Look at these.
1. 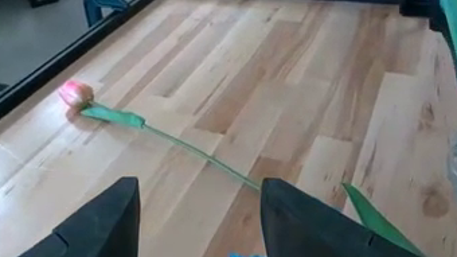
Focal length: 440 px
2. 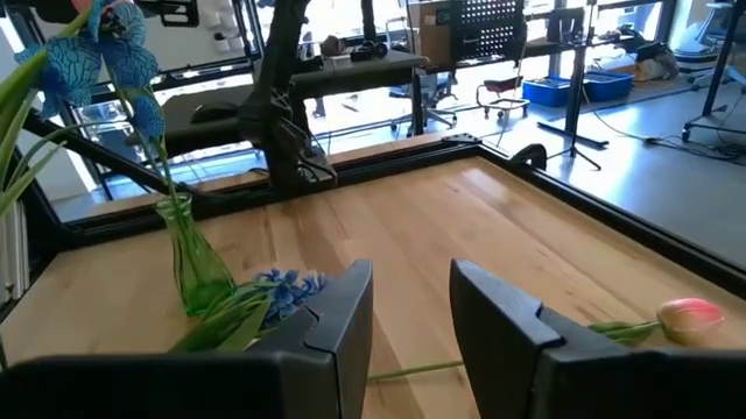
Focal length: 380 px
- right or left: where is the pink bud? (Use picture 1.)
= left
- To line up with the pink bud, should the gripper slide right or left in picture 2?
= right
